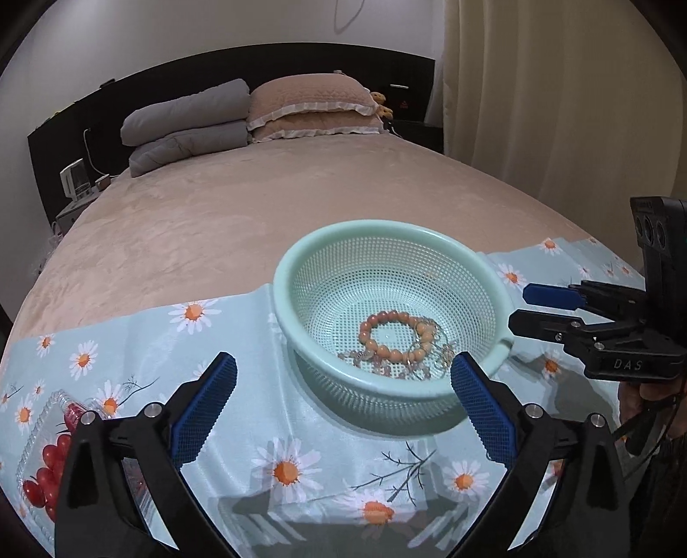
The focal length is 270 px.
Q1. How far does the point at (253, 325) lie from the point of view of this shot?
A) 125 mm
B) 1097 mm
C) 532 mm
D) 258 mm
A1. D) 258 mm

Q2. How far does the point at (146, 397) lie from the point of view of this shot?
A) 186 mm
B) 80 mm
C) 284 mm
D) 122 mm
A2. A) 186 mm

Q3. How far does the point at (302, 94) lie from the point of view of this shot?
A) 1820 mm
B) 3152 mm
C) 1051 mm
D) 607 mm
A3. C) 1051 mm

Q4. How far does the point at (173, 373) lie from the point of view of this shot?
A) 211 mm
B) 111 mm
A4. A) 211 mm

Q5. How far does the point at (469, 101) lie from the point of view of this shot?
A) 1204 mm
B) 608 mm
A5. A) 1204 mm

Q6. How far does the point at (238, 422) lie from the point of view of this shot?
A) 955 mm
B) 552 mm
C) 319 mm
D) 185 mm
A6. D) 185 mm

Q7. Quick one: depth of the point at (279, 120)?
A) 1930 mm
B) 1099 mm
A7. B) 1099 mm

